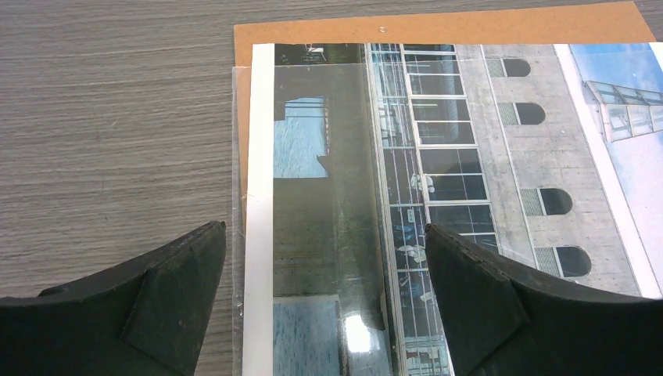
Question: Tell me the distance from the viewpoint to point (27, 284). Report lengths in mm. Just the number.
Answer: 168

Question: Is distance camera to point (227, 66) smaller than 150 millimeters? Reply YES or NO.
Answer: NO

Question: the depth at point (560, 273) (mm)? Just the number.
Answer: 182

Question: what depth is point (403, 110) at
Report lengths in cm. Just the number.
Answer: 21.5

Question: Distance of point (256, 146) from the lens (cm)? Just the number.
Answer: 20.1

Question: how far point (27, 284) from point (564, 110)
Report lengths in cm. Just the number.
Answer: 32.7

